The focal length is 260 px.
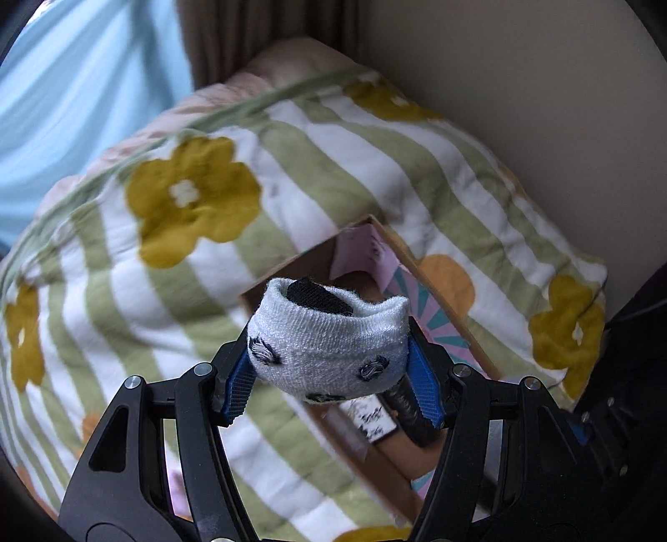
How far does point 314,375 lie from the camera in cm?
7.9

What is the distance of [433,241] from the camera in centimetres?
39.5

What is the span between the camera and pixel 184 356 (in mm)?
291

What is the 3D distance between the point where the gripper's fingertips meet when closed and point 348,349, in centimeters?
4.9

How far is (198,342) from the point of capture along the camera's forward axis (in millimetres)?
302

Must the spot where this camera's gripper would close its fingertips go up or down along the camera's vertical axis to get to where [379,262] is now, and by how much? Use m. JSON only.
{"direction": "up", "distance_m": 0.027}

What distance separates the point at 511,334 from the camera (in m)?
0.316

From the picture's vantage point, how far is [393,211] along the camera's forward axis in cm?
38.2

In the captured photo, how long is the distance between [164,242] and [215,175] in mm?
137

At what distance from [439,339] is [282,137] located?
0.397 m

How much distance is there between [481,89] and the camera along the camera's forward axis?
485mm

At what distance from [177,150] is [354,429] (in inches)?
20.58

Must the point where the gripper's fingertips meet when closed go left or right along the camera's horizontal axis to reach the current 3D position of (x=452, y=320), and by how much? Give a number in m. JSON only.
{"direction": "right", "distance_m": 0.123}

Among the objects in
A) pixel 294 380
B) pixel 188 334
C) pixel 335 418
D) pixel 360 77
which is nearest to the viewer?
pixel 294 380

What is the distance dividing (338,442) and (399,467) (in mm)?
135

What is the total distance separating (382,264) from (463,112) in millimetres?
580

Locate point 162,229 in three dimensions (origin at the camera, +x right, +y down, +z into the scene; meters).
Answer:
(-0.281, -0.043, 0.353)

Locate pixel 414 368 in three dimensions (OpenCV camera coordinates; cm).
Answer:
(3.1, 4.3, 8.8)

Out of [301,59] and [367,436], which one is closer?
[367,436]

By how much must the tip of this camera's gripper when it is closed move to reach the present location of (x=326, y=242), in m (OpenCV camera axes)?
(-0.008, -0.049, 0.149)

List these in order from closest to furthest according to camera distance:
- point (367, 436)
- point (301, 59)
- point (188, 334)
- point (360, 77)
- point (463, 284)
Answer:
1. point (367, 436)
2. point (188, 334)
3. point (463, 284)
4. point (301, 59)
5. point (360, 77)

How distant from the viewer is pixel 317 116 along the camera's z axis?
496 millimetres

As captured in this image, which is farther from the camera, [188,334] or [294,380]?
[188,334]

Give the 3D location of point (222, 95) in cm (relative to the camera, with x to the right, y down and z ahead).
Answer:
(-27.0, -38.8, 49.3)

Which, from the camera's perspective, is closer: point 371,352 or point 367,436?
point 371,352

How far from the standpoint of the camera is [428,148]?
400mm

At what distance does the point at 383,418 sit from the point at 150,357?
1.086ft
